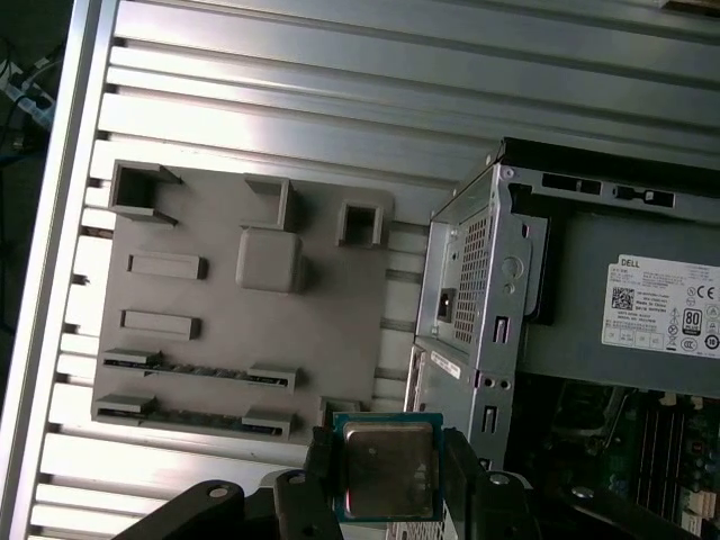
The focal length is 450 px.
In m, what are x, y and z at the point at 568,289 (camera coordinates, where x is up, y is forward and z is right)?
(-0.006, 0.203, 0.096)

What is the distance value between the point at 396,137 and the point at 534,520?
1.058 feet

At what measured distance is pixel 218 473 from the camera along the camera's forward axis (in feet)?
1.16

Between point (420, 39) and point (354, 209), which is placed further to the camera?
point (420, 39)

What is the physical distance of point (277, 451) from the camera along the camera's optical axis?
35.5 cm

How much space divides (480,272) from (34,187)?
1358 millimetres

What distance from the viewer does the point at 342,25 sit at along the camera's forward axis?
37.0 centimetres

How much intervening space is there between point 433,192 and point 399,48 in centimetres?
12.5

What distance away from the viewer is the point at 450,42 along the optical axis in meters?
0.37

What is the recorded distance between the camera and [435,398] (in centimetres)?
25.2

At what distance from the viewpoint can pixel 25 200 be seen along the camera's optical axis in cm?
117.1

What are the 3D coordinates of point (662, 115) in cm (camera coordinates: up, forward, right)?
(13.7, 37.3, 25.6)

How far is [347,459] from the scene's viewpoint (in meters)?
0.14

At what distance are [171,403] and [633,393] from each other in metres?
0.36

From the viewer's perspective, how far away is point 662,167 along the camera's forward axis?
19.5 centimetres

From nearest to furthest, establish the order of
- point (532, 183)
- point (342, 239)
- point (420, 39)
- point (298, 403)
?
1. point (532, 183)
2. point (342, 239)
3. point (298, 403)
4. point (420, 39)

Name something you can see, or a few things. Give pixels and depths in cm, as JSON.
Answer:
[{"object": "grey fixture tray", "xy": [226, 326], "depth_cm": 34.9}, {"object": "ribbed aluminium table", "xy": [339, 68], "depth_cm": 36.8}, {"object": "cpu", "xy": [388, 470], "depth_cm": 14.4}]

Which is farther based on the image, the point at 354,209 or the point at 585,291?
the point at 354,209
